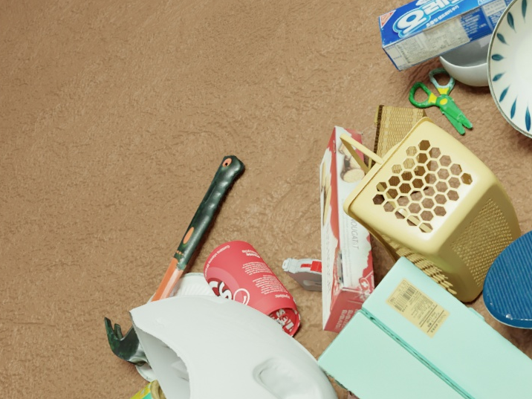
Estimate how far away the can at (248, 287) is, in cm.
84.2
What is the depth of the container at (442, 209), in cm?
71.3
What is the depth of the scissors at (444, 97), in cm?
87.8
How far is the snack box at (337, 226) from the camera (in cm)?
78.6
